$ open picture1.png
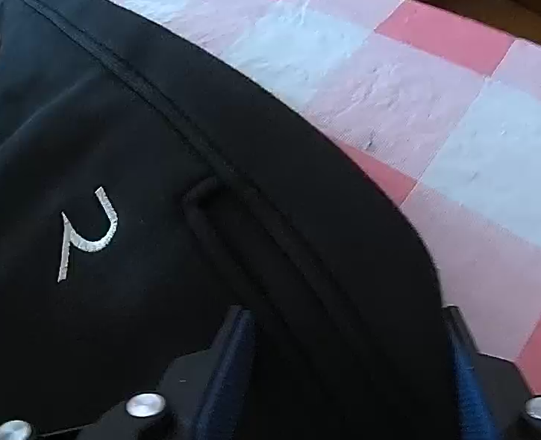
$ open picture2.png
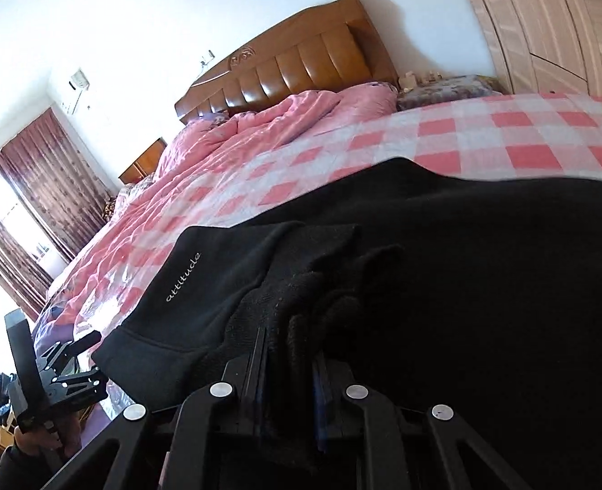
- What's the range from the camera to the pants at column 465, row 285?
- 0.143 m.
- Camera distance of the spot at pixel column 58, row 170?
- 2.678 m.
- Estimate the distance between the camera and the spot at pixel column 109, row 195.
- 3.412 m.
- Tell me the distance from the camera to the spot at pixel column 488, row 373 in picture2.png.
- 0.100 m.
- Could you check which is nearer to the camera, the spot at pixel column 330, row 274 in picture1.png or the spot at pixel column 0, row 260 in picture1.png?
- The spot at pixel column 330, row 274 in picture1.png.
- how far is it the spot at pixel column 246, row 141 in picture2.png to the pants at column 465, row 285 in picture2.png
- 1.112 m.
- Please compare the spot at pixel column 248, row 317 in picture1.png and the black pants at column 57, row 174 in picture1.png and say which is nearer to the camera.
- The spot at pixel column 248, row 317 in picture1.png.
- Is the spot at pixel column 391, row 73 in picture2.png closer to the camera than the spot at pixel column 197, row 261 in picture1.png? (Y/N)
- N.
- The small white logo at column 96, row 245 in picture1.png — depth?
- 0.159 m.
